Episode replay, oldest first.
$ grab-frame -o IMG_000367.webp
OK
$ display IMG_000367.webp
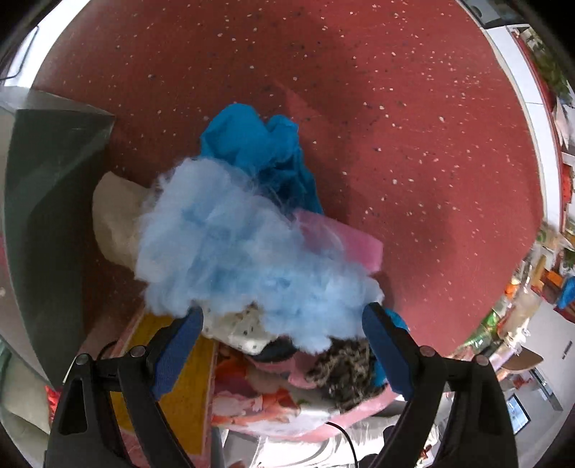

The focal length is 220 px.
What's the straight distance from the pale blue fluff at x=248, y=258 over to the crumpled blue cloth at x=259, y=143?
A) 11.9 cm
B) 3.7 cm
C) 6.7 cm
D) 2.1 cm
C
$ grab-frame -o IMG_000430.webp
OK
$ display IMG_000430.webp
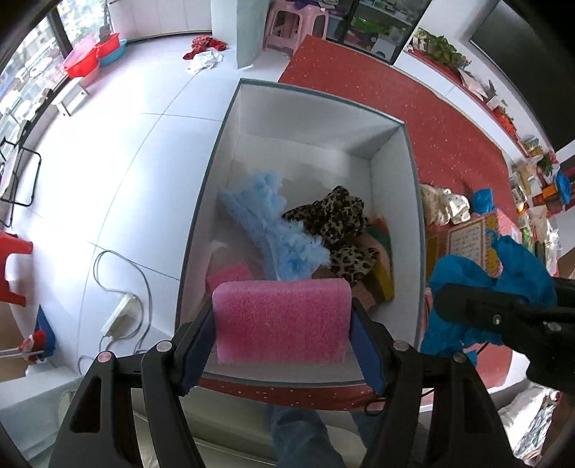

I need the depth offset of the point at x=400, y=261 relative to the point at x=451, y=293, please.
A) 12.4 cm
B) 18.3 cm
A
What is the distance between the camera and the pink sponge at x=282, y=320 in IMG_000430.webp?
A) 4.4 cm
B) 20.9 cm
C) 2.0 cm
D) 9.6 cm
D
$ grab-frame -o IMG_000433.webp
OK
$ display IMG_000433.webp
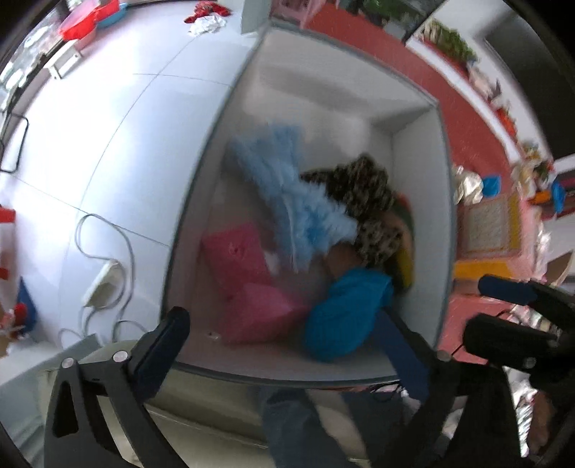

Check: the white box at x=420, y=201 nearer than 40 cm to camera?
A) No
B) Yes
B
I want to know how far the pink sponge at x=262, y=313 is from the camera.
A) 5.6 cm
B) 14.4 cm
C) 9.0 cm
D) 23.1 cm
B
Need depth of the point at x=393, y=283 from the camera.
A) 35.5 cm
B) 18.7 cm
B
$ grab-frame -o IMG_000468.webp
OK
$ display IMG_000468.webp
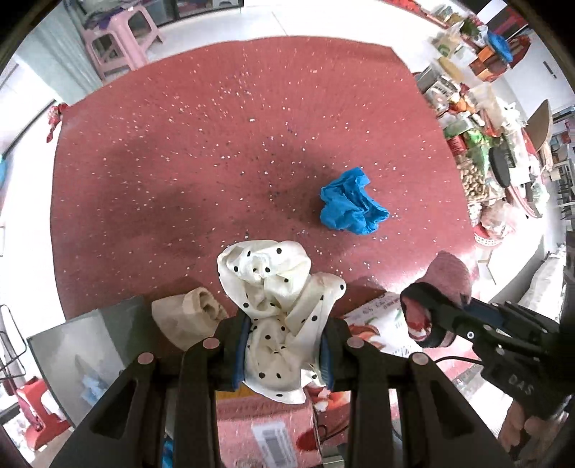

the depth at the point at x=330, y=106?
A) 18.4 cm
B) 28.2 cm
B
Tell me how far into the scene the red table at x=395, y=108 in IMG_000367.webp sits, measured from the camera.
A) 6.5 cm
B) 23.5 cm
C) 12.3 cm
C
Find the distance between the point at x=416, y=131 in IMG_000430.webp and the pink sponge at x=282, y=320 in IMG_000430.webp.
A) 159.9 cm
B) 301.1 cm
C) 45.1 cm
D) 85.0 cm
C
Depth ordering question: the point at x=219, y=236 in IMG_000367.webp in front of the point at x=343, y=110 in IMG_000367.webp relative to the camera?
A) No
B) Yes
B
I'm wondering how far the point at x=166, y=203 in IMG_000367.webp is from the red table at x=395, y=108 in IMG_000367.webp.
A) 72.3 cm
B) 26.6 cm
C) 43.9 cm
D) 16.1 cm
D
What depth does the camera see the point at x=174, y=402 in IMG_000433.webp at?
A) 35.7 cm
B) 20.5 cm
A
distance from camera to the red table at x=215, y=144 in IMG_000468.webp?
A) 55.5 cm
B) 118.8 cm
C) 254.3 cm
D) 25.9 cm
D
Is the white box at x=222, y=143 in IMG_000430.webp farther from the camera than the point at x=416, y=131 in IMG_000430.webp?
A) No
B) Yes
A
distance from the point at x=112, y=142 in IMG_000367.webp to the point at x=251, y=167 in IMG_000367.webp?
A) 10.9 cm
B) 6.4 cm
A
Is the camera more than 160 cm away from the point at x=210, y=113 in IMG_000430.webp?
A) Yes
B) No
B
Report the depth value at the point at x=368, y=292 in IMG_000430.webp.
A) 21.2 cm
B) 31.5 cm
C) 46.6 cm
A
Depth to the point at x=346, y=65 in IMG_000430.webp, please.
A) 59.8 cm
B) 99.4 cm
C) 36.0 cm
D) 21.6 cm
C
